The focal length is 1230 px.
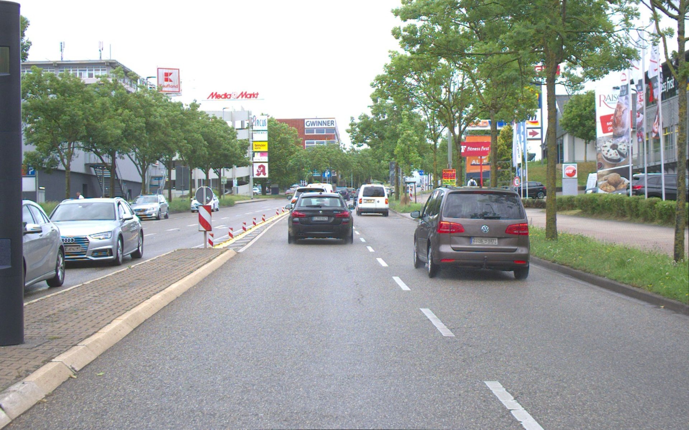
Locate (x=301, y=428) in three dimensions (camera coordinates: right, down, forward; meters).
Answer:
(-0.26, 1.40, 7.92)

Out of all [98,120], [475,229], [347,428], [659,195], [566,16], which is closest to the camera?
[347,428]

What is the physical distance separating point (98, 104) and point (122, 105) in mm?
7668

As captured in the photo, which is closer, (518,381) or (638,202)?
(518,381)

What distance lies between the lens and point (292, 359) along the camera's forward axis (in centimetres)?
1102

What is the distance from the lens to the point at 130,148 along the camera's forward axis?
77324 mm

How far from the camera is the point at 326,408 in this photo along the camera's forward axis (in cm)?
868

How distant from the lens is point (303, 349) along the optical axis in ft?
38.5

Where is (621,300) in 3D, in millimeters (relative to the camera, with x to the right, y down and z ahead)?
(4046, 1300, 17811)

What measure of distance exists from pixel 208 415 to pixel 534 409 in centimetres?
228

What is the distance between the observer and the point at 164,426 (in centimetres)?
788

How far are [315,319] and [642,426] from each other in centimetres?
688

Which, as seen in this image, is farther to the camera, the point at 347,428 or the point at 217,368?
the point at 217,368

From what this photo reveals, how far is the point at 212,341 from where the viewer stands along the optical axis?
12392mm

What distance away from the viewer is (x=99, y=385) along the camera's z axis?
31.3 ft

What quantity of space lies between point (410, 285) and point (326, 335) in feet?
24.4

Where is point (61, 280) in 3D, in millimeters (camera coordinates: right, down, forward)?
(-4428, 1095, 19376)

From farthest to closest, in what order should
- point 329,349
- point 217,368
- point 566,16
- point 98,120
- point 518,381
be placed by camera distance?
point 98,120 > point 566,16 > point 329,349 > point 217,368 > point 518,381

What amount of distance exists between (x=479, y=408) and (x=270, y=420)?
1580mm

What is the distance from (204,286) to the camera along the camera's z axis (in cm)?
1886

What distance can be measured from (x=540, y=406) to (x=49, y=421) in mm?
3414

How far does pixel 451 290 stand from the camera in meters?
19.0
